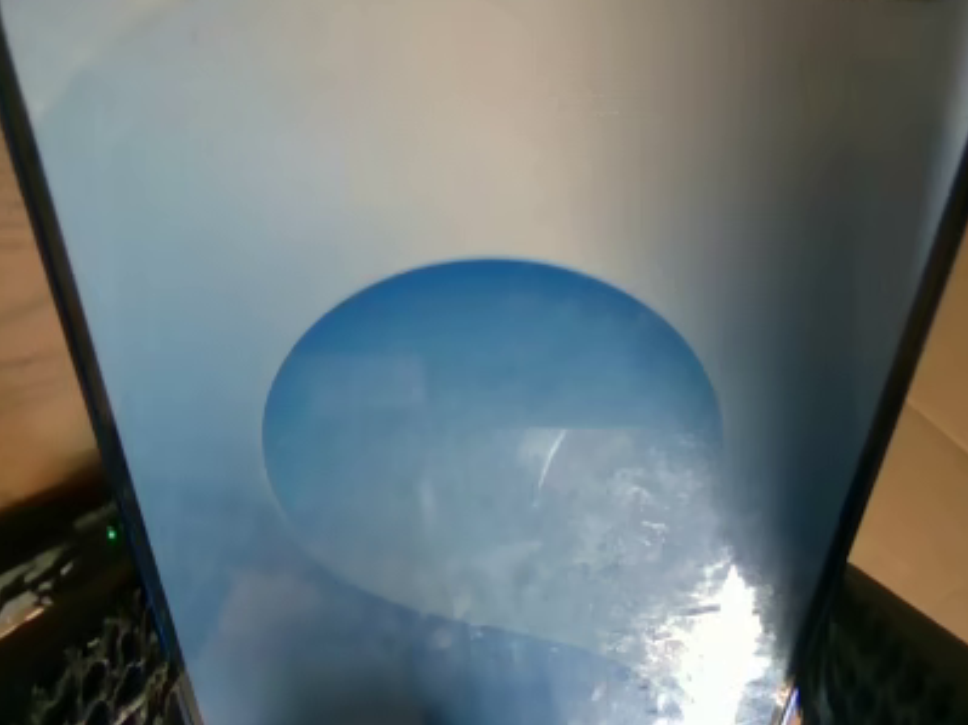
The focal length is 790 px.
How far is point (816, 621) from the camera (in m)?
0.086
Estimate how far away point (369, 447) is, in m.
0.076
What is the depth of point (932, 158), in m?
0.062
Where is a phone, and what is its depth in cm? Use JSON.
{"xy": [491, 250], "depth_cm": 6.7}
